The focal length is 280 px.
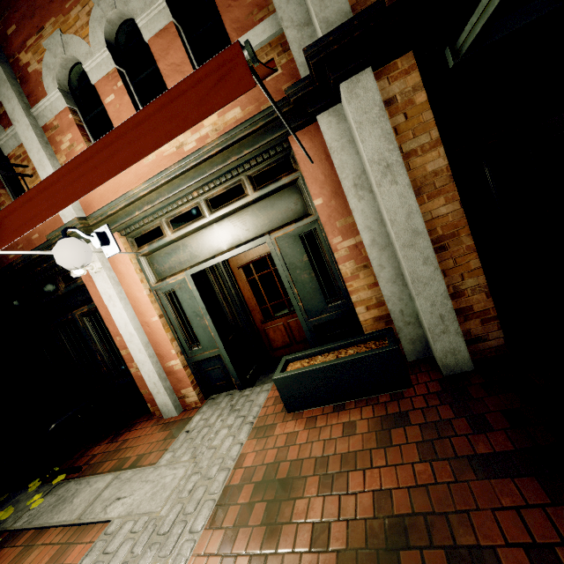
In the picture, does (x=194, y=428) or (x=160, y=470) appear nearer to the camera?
(x=160, y=470)

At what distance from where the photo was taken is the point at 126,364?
5188mm

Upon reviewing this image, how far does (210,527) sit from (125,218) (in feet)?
12.7

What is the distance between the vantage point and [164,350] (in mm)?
4633

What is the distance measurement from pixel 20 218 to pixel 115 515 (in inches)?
120

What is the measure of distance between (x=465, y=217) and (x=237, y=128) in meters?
2.66

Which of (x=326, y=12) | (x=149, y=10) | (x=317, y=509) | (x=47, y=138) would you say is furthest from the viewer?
(x=47, y=138)

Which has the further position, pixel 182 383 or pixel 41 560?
pixel 182 383

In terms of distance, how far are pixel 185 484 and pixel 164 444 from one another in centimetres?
120

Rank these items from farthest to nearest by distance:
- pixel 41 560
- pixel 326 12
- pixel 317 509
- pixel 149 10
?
pixel 149 10
pixel 41 560
pixel 326 12
pixel 317 509

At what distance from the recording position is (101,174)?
189 centimetres

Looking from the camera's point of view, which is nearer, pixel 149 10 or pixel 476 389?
pixel 476 389

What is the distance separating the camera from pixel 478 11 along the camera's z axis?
1914mm

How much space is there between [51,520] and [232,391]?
8.27 feet

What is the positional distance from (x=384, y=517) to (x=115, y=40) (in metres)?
5.98

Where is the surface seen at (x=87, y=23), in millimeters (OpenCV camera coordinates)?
(-2530, -3368, 3672)

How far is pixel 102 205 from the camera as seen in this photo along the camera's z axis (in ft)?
14.0

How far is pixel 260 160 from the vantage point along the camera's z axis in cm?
360

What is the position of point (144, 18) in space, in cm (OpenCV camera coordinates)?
(-169, -323, 345)

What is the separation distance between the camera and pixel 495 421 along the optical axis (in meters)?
2.25

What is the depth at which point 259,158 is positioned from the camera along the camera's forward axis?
3.59 meters

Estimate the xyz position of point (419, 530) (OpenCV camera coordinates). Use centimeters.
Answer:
(85, 155, 175)

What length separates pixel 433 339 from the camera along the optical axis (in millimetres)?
2941
